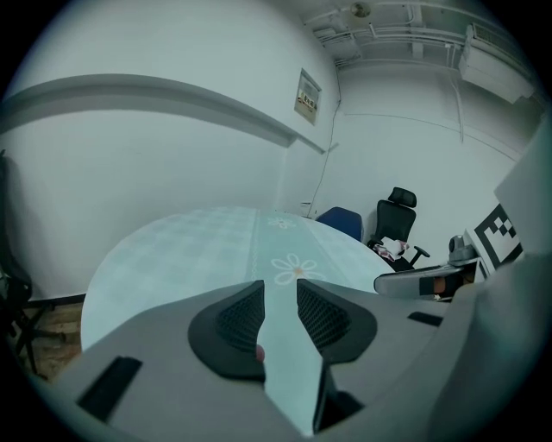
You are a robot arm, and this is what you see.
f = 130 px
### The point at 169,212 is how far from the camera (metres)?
About 0.76 meters.

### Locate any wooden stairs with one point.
I'd need a view that shows the wooden stairs, and this one doesn't.

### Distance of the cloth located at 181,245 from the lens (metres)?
I'd estimate 0.34 meters.

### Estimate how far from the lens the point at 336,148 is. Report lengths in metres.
Depth: 1.61 meters.

